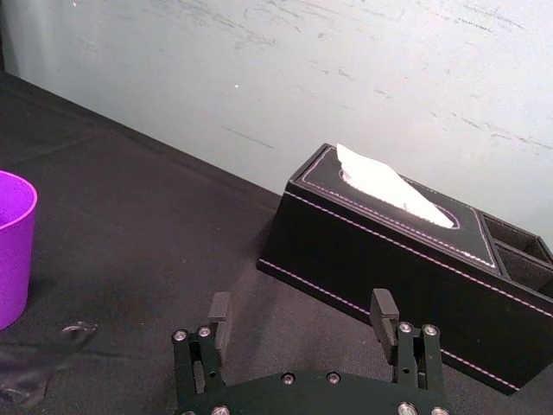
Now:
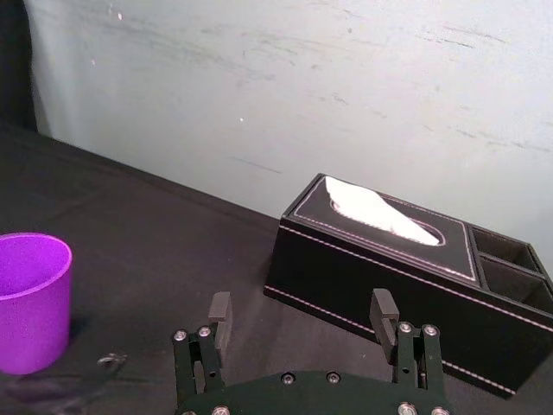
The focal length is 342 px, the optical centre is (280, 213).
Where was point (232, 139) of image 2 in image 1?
[224, 106]
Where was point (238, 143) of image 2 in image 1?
[229, 112]
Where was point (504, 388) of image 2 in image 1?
[508, 384]
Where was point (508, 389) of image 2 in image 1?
[512, 385]
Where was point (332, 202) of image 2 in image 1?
[341, 173]
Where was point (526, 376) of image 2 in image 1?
[534, 373]
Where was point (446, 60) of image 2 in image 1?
[460, 42]
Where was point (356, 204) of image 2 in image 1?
[368, 177]
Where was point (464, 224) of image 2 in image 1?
[475, 210]
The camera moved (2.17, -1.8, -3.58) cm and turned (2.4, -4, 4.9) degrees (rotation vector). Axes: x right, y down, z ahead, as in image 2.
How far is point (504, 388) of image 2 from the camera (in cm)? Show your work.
Match in image 1: (508, 384)
Lens distortion: small
Without the rotation = (508, 384) rotated by (-2.4, 4, -4.9) degrees = (566, 389)
Disparity in x = 566 - 504 = 62 px
Pixels from centre = 566 - 280 = 286 px
Depth = (focal length · move right - pixels from centre · move ahead) / disparity = (342 · 2.17 - 286 · (-3.58)) / 62 = (742.14 - (-1023.88)) / 62 = 1766.02 / 62 = 28.5 cm
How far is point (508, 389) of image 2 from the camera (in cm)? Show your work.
Match in image 1: (512, 385)
Lens distortion: small
Without the rotation = (512, 385) rotated by (-2.4, 4, -4.9) degrees = (570, 390)
Disparity in x = 570 - 508 = 62 px
Pixels from centre = 570 - 280 = 290 px
Depth = (focal length · move right - pixels from centre · move ahead) / disparity = (342 · 2.17 - 290 · (-3.58)) / 62 = (742.14 - (-1038.2)) / 62 = 1780.34 / 62 = 28.7 cm
